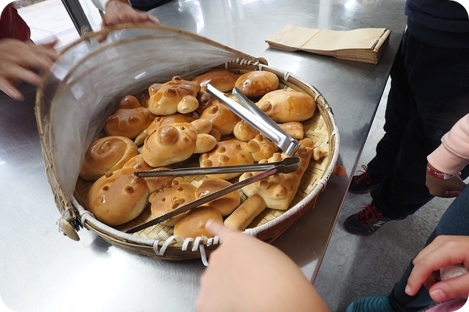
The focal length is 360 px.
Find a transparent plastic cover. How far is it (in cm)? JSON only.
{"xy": [108, 83], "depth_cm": 75.9}
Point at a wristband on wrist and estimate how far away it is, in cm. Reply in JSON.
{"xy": [437, 173], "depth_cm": 58.3}
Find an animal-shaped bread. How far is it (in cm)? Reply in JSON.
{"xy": [175, 144], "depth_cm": 61.9}
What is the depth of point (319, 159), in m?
0.625
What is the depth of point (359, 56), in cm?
88.2
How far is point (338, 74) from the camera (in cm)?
87.1
